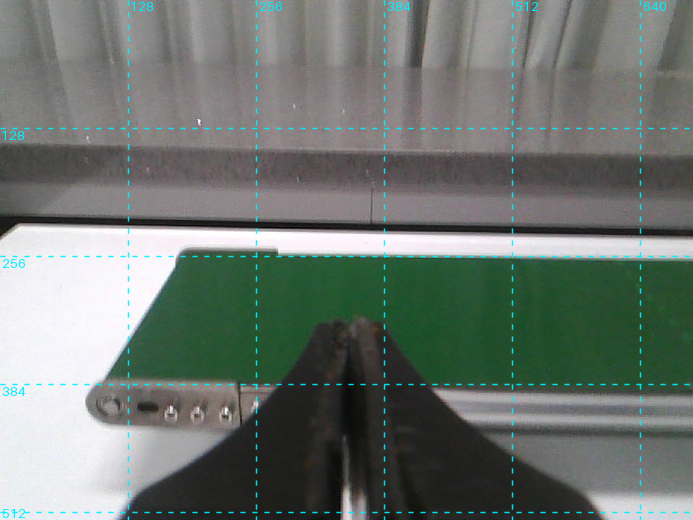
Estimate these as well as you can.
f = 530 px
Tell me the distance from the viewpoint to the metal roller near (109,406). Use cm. 28.9 centimeters
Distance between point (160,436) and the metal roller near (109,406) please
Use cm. 7.1 centimeters
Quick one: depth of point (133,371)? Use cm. 29.8 centimeters
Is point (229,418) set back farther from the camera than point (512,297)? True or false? False
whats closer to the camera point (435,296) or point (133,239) Point (435,296)
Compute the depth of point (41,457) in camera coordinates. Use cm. 33.1 centimeters
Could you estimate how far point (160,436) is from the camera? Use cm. 34.8 centimeters
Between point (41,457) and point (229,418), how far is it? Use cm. 13.6 centimeters
